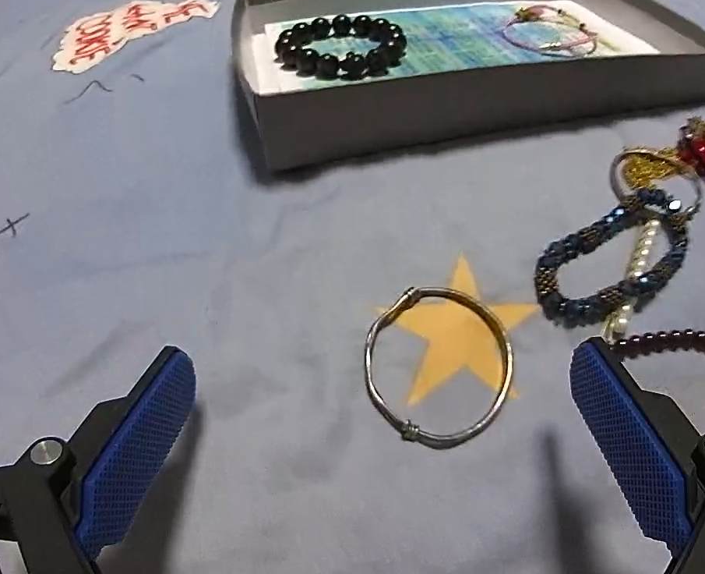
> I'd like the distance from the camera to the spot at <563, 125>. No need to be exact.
0.21 meters from the camera.
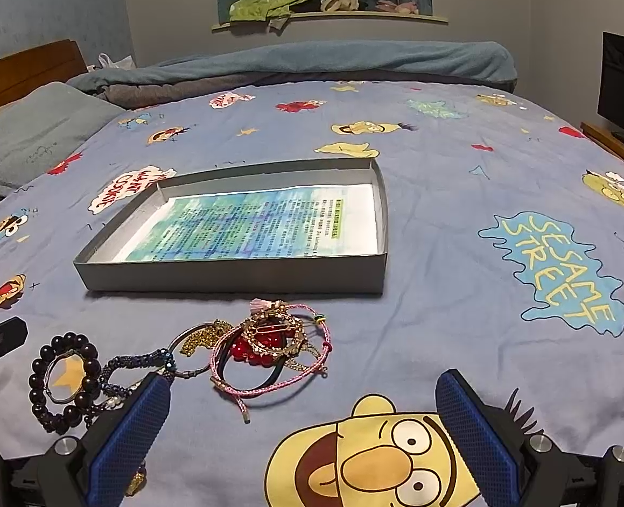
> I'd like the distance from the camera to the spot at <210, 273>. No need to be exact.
0.25 meters from the camera.
